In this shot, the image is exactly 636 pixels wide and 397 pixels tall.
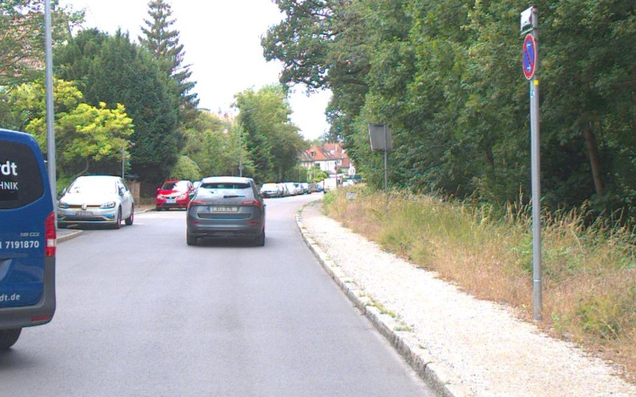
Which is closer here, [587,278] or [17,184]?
[17,184]

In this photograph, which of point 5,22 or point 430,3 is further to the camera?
point 5,22

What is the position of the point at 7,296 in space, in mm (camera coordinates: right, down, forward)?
(-2333, 708, 7205)

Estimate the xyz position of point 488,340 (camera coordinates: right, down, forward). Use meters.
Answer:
(1.46, 1.17, 8.60)

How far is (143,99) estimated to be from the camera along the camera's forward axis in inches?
1960

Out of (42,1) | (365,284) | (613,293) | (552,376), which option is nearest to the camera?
(552,376)

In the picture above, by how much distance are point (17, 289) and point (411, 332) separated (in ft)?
11.8

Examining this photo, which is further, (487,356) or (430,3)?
(430,3)

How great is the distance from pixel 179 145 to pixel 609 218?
42.8 metres

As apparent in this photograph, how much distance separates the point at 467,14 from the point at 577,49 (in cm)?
392

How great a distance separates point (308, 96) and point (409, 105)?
163 feet

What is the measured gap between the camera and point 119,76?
164 ft

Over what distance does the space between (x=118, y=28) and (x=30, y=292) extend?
45.4m

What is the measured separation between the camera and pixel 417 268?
49.4 ft

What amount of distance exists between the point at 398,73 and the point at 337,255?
11665 mm

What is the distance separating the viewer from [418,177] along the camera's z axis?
34.3 meters

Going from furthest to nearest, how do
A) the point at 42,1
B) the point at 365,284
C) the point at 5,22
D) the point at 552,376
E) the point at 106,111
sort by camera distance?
the point at 106,111, the point at 42,1, the point at 5,22, the point at 365,284, the point at 552,376

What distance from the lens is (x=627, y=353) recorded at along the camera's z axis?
7835 mm

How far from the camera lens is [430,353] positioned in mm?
7924

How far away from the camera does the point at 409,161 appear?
1503 inches

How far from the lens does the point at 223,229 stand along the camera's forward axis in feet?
66.8

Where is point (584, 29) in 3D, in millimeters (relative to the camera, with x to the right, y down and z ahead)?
(4176, -2544, 15680)

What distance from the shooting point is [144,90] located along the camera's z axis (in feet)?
164
